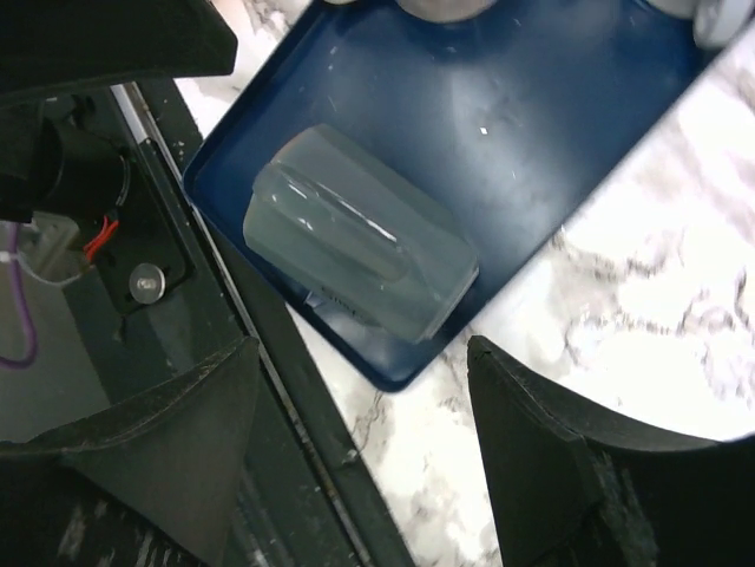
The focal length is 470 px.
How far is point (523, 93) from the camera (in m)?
0.278
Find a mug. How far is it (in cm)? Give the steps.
Position in the image: (354, 248)
Edge pixels: (263, 168), (455, 305)
Apparent span = √((455 − 263)² + (305 − 168)²) = 236 px
True span ≈ 11.4 cm
Distance from the camera = focal length × true span ÷ apparent span = 470 × 11.4 ÷ 236 = 22.7 cm
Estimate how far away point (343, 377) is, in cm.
30.6
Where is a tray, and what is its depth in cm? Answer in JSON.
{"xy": [531, 131], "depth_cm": 27.6}
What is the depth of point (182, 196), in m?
0.346
